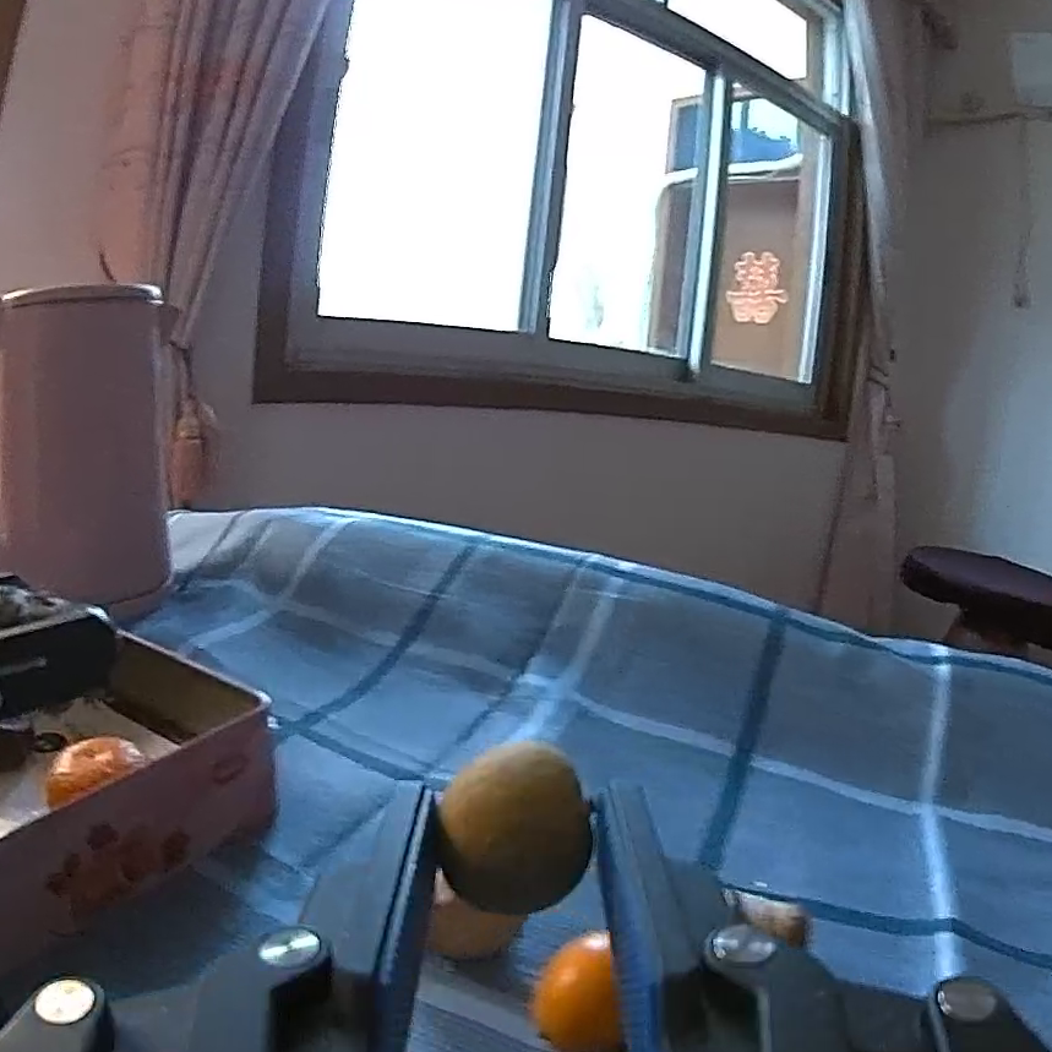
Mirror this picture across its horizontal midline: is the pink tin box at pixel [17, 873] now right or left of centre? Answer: left
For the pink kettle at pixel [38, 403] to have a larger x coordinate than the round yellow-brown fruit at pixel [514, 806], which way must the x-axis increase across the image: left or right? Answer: left
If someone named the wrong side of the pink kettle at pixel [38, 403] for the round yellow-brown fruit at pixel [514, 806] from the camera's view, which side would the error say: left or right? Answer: left
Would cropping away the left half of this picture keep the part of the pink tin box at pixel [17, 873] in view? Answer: no
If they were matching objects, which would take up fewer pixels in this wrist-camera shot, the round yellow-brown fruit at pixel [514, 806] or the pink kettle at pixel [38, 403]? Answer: the pink kettle
